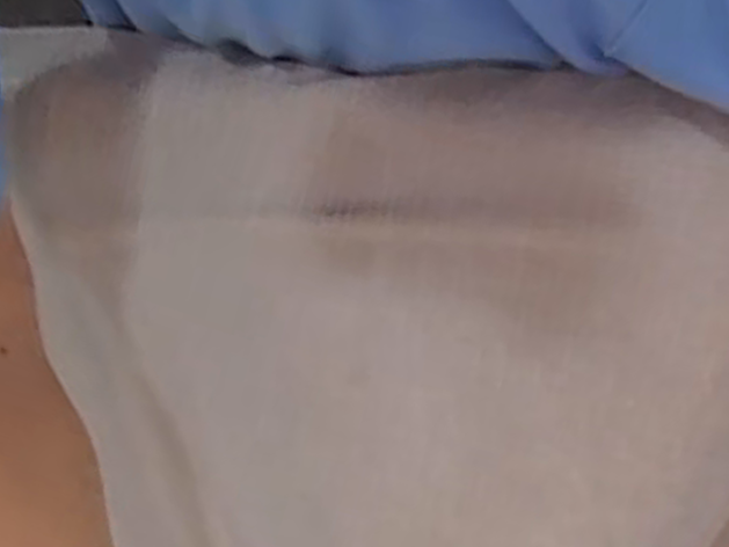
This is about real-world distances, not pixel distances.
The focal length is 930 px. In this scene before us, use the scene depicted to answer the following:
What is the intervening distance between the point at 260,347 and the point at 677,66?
20.7 cm

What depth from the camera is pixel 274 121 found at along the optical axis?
1.162ft

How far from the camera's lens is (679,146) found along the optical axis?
13.29 inches

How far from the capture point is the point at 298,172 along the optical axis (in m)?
0.356

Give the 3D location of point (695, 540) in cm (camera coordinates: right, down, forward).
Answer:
(16.0, 12.9, 42.4)

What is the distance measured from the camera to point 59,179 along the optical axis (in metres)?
0.378

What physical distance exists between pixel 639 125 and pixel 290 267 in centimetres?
14.5

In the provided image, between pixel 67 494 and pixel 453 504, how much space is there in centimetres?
18.1

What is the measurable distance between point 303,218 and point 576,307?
114 millimetres

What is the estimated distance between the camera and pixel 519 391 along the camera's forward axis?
39.4 centimetres

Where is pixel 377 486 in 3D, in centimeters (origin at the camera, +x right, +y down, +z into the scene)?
(0.7, 10.3, 43.7)

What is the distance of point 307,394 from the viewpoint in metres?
0.416

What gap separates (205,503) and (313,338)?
4.57 inches

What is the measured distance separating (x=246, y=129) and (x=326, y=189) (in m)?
0.036

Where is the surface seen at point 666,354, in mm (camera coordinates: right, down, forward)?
(127, 34, 376)

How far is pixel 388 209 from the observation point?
35.6 cm

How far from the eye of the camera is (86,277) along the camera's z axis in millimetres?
396

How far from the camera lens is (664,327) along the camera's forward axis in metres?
0.371
